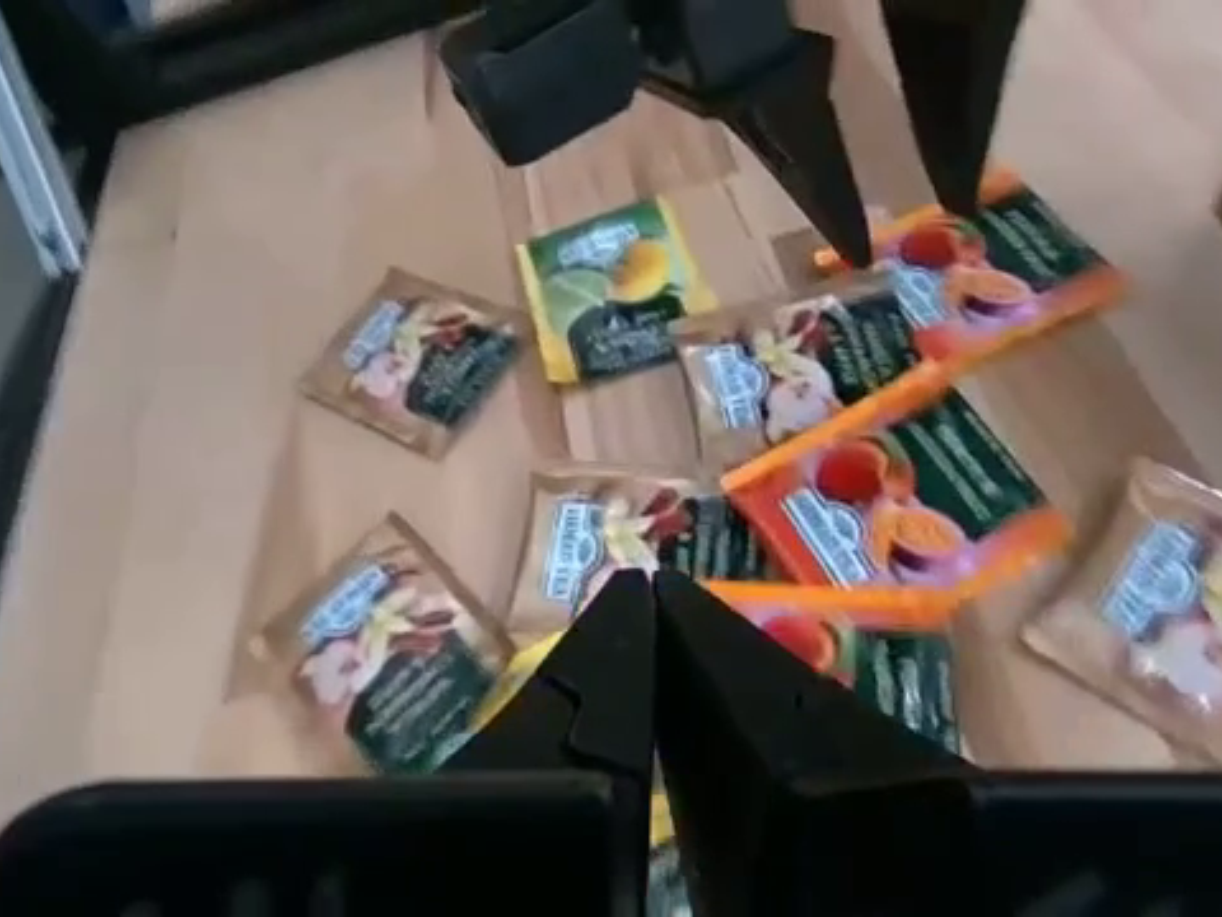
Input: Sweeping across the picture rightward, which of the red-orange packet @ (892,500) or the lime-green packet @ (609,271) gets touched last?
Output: the red-orange packet
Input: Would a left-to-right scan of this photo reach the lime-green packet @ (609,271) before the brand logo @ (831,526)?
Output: yes
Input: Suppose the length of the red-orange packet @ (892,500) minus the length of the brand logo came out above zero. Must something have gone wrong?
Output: no
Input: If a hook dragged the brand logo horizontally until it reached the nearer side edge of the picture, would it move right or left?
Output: right
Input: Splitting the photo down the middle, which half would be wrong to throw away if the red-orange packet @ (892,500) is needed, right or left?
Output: right
